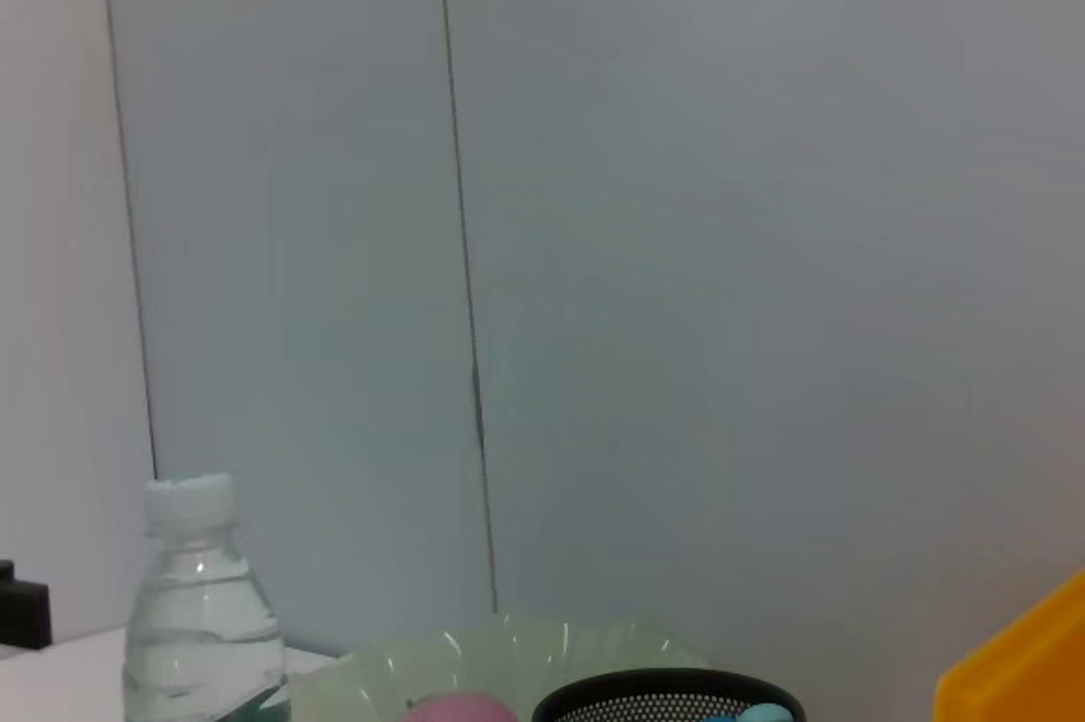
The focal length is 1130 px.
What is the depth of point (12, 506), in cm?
86.4
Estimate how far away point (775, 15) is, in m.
0.518
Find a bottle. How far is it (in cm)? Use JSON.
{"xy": [202, 674], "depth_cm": 40.8}
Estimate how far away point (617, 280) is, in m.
0.592
